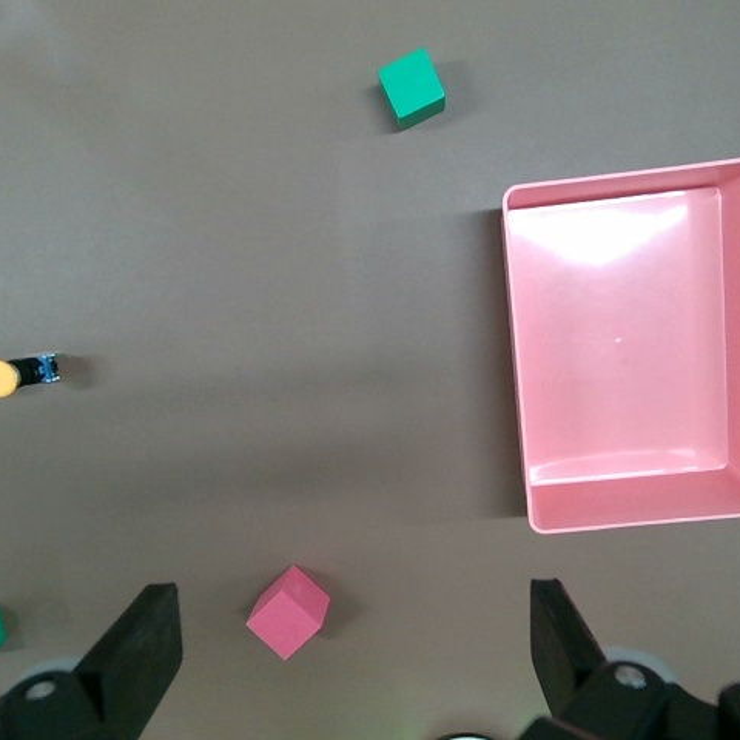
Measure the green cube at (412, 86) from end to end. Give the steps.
Real span ≈ 5.8 cm
Edge pixels: (401, 59), (426, 119)
Apparent span = √((426 - 401)² + (119 - 59)²) = 65 px
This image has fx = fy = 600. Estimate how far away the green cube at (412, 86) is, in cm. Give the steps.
Depth = focal length × real span / apparent span = 600 × 5.8 / 65 = 53.5 cm
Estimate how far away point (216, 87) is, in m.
0.606
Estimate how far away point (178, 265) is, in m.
0.640
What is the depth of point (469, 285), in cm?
62.5
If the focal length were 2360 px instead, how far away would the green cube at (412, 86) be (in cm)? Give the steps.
Depth = focal length × real span / apparent span = 2360 × 5.8 / 65 = 210.6 cm
